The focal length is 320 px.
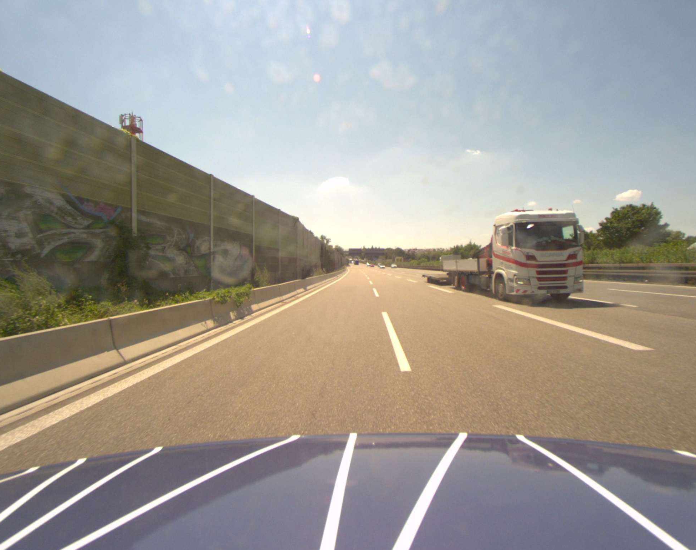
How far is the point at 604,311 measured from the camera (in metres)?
10.2

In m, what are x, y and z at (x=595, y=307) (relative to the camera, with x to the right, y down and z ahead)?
(8.39, 1.11, 10.86)

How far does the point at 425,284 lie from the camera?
26539 millimetres

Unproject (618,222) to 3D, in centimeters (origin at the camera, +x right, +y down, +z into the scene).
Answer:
(4046, -796, 4781)

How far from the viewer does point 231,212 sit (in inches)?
582

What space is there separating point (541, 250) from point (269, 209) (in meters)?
14.3

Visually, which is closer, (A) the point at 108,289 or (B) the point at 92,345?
(B) the point at 92,345

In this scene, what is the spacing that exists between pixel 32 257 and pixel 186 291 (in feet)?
16.5

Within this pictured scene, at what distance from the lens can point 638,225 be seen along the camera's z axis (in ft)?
156

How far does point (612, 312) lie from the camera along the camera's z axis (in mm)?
9838

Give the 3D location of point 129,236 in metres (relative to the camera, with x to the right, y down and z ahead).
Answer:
(-6.03, -1.07, 9.06)

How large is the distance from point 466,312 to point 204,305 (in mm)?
8282

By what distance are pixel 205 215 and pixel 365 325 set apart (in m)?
7.87

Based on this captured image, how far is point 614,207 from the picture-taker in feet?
163

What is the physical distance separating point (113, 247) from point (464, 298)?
44.5 feet

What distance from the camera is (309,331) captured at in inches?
340

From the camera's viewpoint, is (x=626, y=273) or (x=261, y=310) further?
(x=626, y=273)

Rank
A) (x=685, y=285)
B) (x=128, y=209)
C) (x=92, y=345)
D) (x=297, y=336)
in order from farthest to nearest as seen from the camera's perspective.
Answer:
(x=685, y=285) > (x=128, y=209) > (x=297, y=336) > (x=92, y=345)

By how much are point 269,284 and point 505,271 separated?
39.0 ft

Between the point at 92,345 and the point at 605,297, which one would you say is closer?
the point at 92,345

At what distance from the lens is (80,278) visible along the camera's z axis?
771 cm

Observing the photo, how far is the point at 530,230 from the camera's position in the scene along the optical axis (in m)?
13.5

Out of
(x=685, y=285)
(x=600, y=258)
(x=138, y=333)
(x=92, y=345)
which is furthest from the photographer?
(x=600, y=258)
